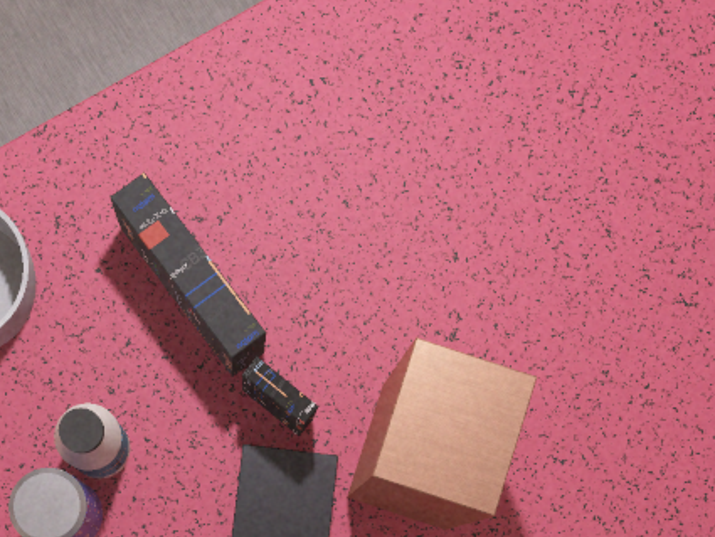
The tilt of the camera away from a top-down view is 12°.
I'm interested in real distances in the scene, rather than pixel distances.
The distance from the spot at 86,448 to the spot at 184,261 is 157 mm.
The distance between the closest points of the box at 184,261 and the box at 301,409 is 9 mm.
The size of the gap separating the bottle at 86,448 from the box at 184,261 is 91 mm.
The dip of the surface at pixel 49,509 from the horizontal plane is 0°.
